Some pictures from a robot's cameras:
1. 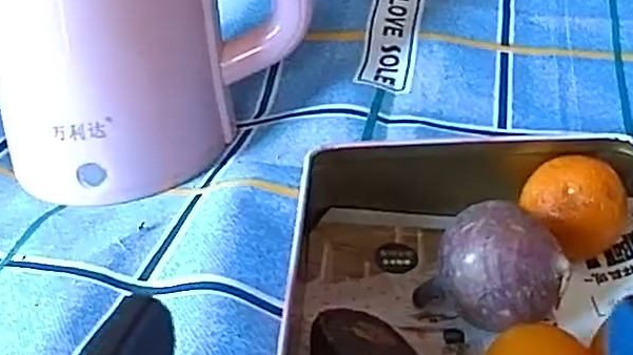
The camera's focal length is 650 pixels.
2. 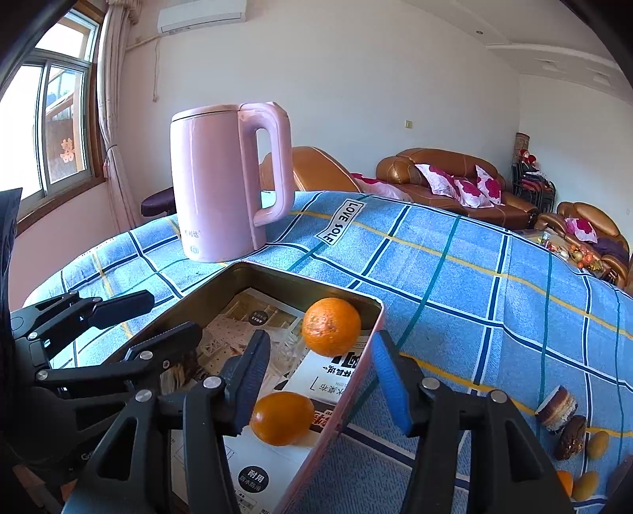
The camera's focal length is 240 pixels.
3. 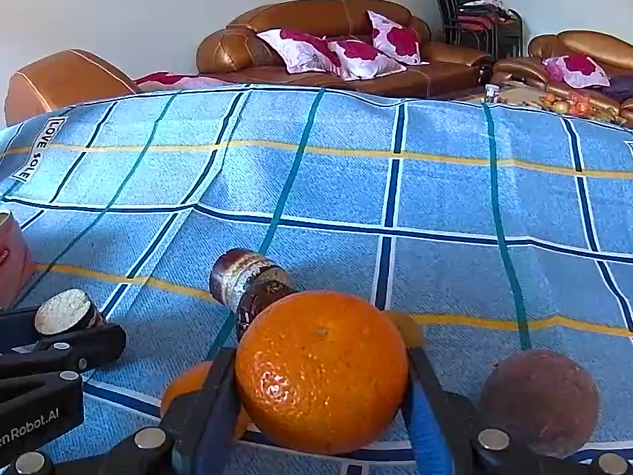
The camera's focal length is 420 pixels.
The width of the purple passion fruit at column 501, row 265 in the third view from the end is 47 mm.
